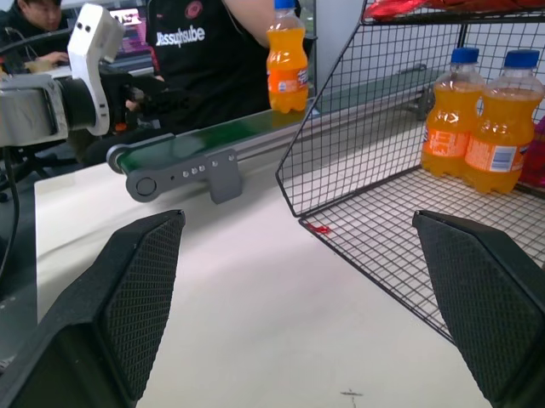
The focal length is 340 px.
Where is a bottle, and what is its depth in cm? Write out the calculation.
Position in the image: (502, 138)
Endpoints: (487, 192), (526, 49)
Span in pixels = √((526 - 487)² + (192 - 49)²) = 148 px
Physical span ≈ 15.6 cm
Depth = focal length · physical span / span in pixels = 340 · 15.6 / 148 = 35.8 cm
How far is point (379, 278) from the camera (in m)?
0.304
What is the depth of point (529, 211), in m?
0.370
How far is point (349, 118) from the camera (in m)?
0.548
